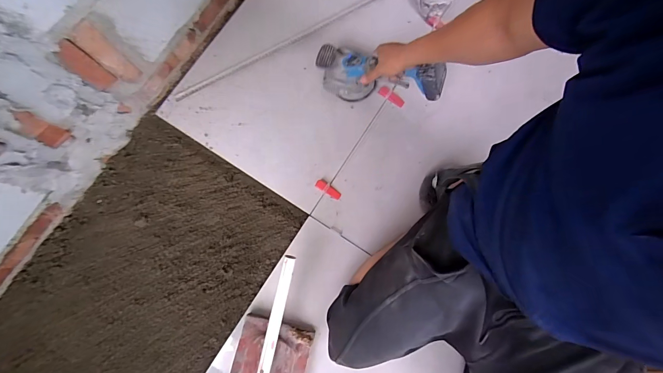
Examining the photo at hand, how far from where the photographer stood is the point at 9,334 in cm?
74.2

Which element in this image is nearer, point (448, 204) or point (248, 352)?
point (448, 204)

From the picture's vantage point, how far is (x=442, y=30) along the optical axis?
1.808ft

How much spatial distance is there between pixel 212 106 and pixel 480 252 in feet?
2.393

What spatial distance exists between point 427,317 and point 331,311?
0.682 ft

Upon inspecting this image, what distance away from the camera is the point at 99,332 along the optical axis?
750 millimetres

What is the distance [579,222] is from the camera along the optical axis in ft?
0.993

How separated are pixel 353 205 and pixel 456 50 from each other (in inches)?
16.34

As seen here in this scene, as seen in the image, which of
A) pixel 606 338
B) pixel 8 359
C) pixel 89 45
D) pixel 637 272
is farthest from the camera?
pixel 8 359

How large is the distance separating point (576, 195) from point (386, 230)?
518 mm

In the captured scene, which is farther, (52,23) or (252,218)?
(252,218)

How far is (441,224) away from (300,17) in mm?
696

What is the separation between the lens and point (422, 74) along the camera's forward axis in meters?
0.669

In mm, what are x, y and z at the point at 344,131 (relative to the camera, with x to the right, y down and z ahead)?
(34, -146, 846)

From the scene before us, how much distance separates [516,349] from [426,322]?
14.8 cm

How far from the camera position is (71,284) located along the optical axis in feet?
2.505

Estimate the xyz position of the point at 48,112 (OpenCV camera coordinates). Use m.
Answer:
(-0.544, -0.142, 0.610)

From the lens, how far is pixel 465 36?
0.504 meters

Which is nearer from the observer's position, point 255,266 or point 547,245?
point 547,245

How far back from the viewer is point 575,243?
31.4cm

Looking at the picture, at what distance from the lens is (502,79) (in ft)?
2.690

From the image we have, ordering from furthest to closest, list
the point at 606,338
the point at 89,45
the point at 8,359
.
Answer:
the point at 8,359, the point at 89,45, the point at 606,338

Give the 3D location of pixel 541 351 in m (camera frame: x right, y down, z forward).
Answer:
(0.335, 0.263, 0.506)
